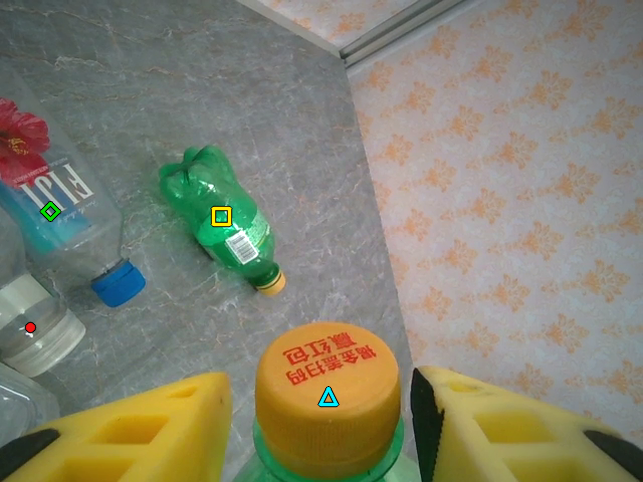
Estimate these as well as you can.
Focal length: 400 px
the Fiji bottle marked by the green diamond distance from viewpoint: 230 millimetres
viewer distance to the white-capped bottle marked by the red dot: 220 millimetres
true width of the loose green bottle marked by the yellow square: 60 millimetres
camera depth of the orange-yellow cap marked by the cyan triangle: 83 millimetres
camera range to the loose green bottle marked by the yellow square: 328 millimetres
